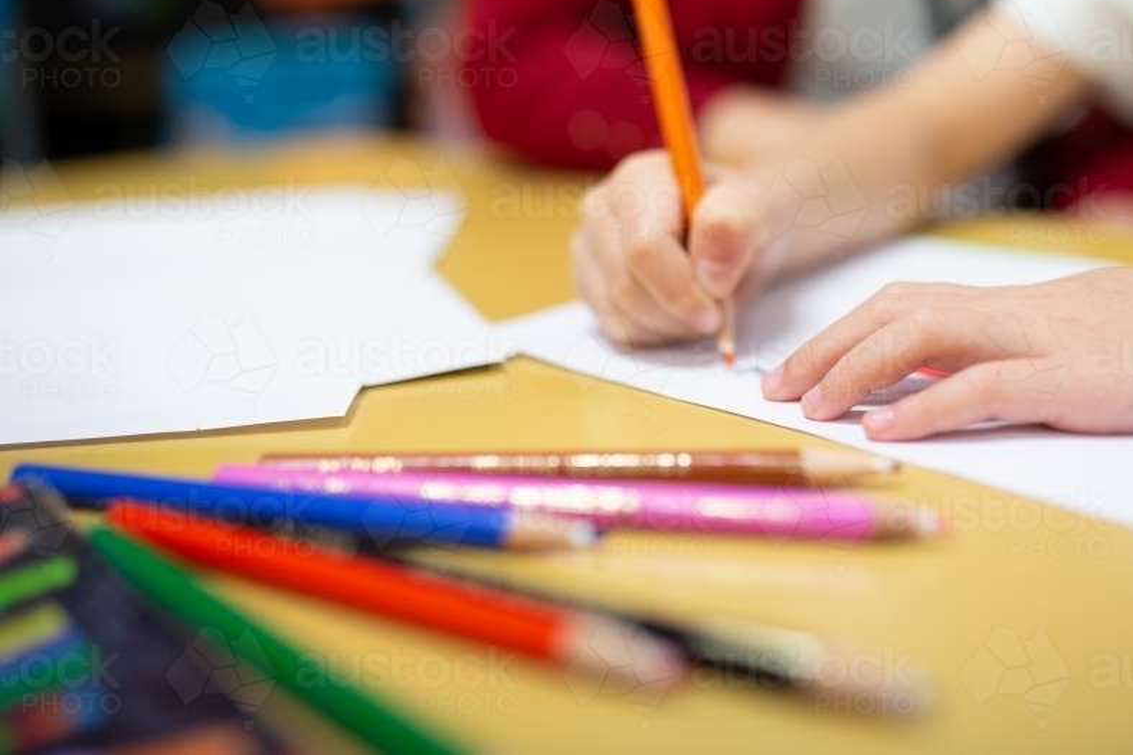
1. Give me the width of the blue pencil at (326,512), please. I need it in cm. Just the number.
0.7
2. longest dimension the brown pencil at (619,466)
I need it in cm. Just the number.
15.1
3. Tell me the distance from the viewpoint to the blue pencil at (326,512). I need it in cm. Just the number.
35.4
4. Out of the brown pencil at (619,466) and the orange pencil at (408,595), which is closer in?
orange pencil
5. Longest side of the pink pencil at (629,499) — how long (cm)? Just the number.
16.4
